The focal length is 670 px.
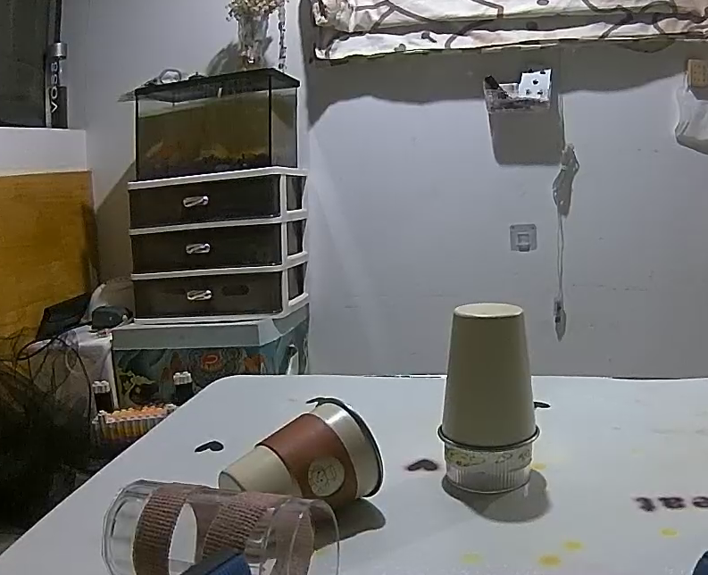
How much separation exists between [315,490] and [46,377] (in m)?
0.949

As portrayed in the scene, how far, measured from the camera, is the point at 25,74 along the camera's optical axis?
1.389m

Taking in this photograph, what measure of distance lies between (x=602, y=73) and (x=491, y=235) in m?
0.416

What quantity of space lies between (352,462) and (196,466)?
196 mm

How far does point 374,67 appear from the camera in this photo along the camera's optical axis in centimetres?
136.2

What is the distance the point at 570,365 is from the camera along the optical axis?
136.1 cm

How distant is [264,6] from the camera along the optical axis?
1.296 meters

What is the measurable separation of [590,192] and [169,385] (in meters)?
0.912

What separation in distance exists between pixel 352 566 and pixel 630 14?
121.9cm

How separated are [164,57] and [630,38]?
39.99 inches

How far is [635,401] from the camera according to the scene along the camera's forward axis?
2.229 feet

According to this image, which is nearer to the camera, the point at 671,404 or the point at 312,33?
the point at 671,404

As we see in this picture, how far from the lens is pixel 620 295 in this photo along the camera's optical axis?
4.326 ft

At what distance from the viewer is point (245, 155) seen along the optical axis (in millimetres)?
1264

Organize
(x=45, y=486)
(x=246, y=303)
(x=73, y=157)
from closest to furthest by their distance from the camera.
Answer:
1. (x=45, y=486)
2. (x=246, y=303)
3. (x=73, y=157)

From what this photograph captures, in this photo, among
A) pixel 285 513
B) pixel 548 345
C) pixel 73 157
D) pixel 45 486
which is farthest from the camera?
pixel 73 157

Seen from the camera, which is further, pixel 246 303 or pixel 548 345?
pixel 548 345

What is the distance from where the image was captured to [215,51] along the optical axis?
1.432 m

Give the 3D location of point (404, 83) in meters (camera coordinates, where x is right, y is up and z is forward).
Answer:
(0.094, 0.429, 1.353)

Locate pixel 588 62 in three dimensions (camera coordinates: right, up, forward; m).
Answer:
(0.460, 0.479, 1.264)

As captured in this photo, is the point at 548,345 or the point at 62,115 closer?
the point at 548,345

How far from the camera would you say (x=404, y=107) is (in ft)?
4.464

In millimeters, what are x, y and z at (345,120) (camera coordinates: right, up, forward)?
(-27, 354, 1393)
